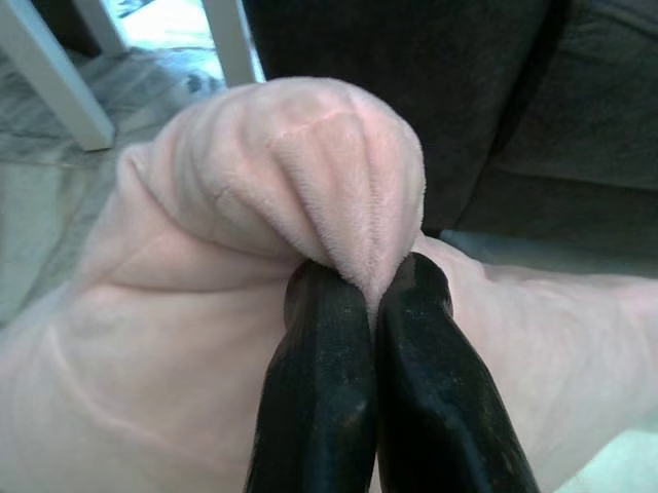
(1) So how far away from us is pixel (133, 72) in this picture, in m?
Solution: 0.866 m
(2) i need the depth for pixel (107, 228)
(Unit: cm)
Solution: 12.1 cm
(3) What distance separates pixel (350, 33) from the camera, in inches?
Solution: 11.8 in
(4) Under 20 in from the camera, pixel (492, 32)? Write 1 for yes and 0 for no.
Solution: 1
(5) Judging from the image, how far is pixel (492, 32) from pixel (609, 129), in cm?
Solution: 11.4 cm
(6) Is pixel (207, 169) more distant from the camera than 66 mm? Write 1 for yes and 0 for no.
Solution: 1
